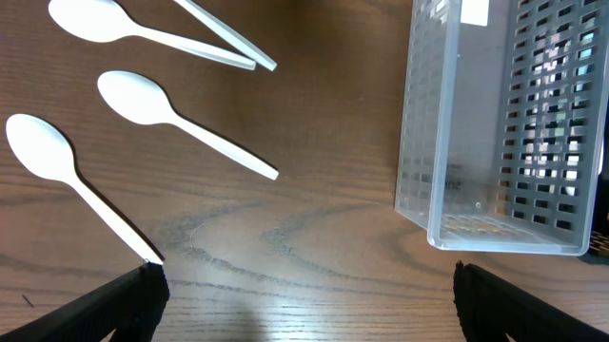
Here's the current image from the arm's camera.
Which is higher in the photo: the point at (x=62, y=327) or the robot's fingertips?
the robot's fingertips
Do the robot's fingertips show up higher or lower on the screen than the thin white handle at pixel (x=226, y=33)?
lower
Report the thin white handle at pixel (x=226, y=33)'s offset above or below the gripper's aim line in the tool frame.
6.2 centimetres up
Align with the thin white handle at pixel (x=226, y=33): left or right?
left
